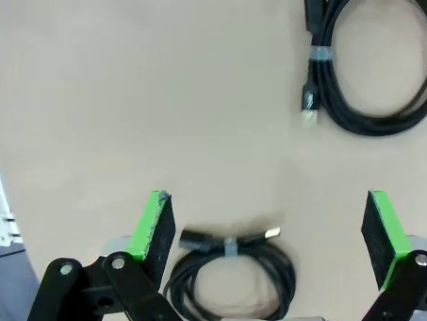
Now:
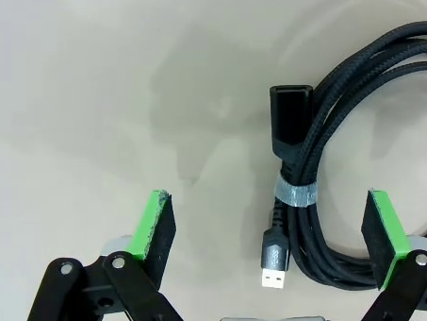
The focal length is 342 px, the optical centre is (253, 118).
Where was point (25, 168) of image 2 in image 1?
[148, 55]
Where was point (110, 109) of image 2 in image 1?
[213, 13]
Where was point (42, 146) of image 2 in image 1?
[164, 39]
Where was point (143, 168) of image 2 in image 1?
[230, 48]
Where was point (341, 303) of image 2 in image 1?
[357, 157]
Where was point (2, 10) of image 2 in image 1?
out of view
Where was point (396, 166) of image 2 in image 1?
[379, 50]
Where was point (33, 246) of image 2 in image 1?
[140, 117]
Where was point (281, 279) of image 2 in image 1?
[315, 117]
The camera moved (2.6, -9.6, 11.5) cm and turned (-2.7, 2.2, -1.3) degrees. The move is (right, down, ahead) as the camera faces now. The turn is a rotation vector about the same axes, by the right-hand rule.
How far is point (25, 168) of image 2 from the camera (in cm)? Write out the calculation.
Match in image 1: (148, 55)
Lens distortion: too large to triangulate
Estimated depth ≈ 15.7 cm
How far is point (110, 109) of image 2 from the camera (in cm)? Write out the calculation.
Match in image 1: (213, 13)
Lens distortion: too large to triangulate
Estimated depth ≈ 15.2 cm
